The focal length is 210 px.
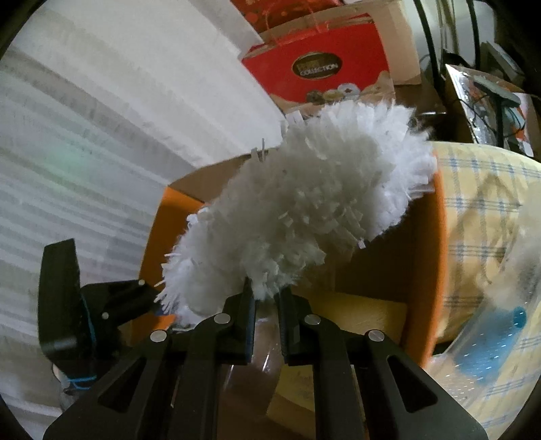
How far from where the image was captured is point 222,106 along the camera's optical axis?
0.33 metres

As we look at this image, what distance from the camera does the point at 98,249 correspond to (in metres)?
0.33

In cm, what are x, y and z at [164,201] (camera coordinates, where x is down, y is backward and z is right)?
(-3.2, -26.0, -13.9)

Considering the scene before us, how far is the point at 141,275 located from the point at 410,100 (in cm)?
67.6

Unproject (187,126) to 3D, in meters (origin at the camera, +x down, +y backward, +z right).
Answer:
(-0.149, -0.275, -0.119)

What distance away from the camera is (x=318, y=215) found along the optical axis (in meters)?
0.11

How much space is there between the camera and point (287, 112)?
0.53 m

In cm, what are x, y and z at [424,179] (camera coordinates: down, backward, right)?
(-2.5, -8.8, 8.8)

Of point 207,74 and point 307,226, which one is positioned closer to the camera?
point 307,226

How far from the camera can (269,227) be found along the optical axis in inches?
4.61

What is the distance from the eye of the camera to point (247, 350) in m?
0.07

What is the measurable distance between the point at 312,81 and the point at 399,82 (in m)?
0.26

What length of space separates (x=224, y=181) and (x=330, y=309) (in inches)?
6.82

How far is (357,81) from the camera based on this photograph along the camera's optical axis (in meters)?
0.36

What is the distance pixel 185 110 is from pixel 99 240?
0.30 meters

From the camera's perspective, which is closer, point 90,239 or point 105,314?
point 105,314

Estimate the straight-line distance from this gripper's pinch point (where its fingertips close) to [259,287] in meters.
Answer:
0.02

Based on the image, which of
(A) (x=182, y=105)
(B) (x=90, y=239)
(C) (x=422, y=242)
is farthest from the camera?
(B) (x=90, y=239)

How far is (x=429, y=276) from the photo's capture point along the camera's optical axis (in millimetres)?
83

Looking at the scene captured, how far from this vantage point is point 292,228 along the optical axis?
115mm

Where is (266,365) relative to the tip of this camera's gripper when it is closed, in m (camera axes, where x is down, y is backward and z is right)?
(0.115, -0.057, 0.000)

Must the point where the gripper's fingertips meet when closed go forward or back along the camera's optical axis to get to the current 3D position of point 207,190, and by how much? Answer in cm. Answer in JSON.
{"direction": "forward", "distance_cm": 13.0}

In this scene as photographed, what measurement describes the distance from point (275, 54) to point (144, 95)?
31.1 centimetres

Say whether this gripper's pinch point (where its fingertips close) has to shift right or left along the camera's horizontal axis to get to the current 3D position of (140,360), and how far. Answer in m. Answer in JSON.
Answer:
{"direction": "left", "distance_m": 0.046}

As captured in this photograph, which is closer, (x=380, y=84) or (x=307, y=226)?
(x=307, y=226)

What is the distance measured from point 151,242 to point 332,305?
23.6 centimetres

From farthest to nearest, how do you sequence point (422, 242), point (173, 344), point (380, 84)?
point (380, 84)
point (422, 242)
point (173, 344)
